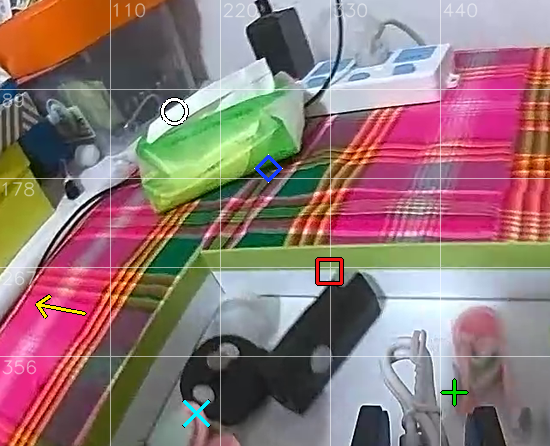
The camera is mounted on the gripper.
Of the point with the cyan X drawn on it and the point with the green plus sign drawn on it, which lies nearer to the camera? the point with the cyan X drawn on it
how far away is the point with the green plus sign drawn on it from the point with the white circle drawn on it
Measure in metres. about 0.313 meters
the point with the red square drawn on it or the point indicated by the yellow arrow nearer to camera the point with the red square drawn on it
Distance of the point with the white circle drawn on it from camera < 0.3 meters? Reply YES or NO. NO
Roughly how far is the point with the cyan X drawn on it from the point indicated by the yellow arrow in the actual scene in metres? about 0.325 meters
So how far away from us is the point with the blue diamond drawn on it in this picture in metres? about 0.424 meters
